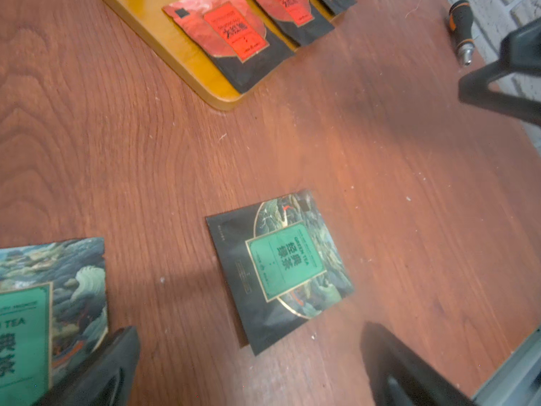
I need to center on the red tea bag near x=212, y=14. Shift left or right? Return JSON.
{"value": "left"}
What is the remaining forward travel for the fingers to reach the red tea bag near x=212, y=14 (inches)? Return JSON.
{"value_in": 7.3}
